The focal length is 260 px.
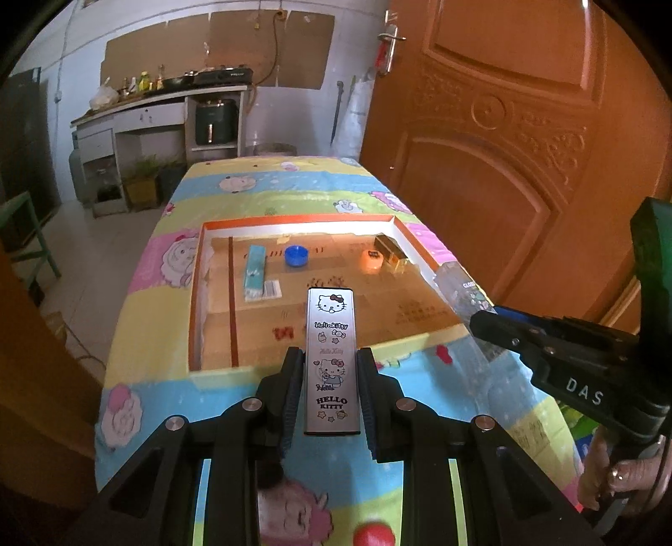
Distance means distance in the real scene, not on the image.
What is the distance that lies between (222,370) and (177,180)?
1.626 meters

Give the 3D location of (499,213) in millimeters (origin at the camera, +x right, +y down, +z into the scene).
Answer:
(395, -175, 501)

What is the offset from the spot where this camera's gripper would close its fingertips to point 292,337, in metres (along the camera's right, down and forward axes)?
(-0.037, 0.012, 0.106)

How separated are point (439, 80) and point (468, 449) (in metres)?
0.763

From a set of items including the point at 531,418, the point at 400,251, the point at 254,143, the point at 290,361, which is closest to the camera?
the point at 290,361

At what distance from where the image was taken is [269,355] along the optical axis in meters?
0.215

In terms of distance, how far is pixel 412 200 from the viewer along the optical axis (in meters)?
0.722

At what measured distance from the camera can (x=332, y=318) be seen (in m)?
0.132

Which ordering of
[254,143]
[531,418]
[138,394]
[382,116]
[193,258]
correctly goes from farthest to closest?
[254,143] → [382,116] → [193,258] → [531,418] → [138,394]

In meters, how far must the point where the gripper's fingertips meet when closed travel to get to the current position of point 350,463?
0.113

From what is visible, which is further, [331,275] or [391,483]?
[331,275]

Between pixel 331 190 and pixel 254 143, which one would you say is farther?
pixel 254 143

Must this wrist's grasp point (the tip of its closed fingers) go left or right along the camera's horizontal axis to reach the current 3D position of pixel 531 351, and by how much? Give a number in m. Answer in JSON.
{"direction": "right", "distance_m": 0.105}

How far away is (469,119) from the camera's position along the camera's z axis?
466mm

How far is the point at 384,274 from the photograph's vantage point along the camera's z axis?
34.0 cm

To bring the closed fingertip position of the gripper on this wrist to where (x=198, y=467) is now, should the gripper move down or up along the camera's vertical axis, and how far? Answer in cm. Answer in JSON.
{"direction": "down", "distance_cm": 2.3}

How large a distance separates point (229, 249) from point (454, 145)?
58.4 cm

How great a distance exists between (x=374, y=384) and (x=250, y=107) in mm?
2005

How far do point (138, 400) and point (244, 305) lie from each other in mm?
150

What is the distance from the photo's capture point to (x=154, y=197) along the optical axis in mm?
1304

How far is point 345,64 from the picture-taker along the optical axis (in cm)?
139.6

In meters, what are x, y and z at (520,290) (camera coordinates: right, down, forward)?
(0.455, 0.007, 0.506)

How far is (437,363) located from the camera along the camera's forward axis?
251mm

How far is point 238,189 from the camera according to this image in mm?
485

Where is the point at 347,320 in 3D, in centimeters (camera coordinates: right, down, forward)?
(0.8, 1.7, 13.3)

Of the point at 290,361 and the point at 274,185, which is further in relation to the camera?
the point at 274,185

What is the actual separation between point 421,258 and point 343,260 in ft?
0.373
